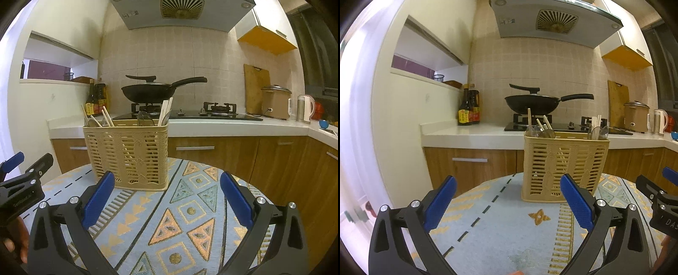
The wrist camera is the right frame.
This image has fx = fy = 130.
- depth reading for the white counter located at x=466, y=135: 446 mm
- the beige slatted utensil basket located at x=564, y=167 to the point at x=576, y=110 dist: 920 mm
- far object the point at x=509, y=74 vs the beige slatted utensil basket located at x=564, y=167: the point at x=509, y=74
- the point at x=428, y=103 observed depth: 504 mm
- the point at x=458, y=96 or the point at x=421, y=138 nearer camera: the point at x=421, y=138
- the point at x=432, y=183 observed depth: 522 mm
